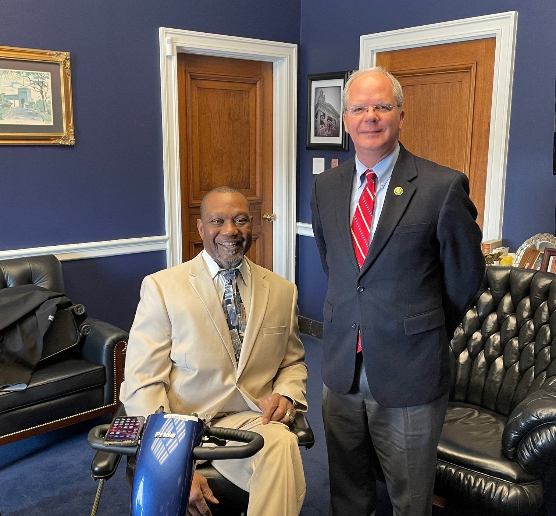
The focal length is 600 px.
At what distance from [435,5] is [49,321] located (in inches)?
111

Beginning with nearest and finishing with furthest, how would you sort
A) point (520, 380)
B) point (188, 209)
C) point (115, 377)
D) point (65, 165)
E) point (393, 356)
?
point (393, 356) < point (520, 380) < point (115, 377) < point (65, 165) < point (188, 209)

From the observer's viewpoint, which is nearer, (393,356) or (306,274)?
(393,356)

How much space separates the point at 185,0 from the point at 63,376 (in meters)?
2.50

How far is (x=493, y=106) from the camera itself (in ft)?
11.1

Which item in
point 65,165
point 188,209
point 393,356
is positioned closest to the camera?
point 393,356

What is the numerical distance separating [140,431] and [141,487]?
0.13 m

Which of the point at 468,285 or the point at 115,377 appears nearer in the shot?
the point at 468,285

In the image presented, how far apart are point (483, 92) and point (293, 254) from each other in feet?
6.18

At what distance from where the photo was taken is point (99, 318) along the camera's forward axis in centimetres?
386

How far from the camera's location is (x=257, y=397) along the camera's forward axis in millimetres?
2014

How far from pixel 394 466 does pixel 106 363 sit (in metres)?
1.71

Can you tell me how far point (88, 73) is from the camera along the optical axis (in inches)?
141

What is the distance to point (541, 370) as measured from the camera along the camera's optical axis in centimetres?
231

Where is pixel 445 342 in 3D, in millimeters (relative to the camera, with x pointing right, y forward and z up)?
(477, 1725, -243)

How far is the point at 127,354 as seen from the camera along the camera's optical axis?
2004mm

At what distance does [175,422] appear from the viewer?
131 cm

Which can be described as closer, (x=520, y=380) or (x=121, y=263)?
(x=520, y=380)

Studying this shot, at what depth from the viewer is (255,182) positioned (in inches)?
181

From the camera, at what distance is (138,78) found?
3.80 meters

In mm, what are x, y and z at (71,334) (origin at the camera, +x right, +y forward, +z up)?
(-1038, 3039, -385)

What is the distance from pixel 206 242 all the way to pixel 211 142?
7.96 ft

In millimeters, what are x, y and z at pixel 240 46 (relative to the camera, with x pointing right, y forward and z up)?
(-263, 4207, 1476)
